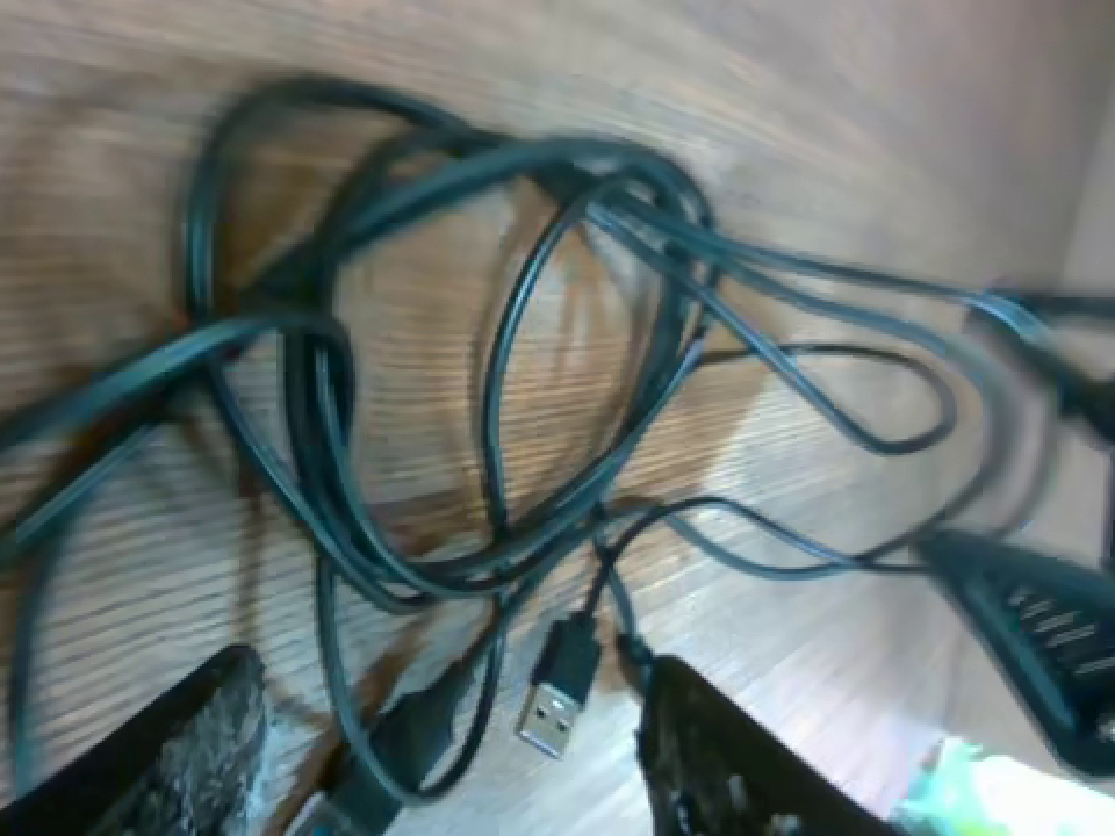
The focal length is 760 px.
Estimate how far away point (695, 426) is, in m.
0.23
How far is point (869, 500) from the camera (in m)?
0.40
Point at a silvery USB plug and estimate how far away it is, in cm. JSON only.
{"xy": [556, 695], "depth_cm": 18.6}
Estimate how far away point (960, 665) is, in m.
0.82
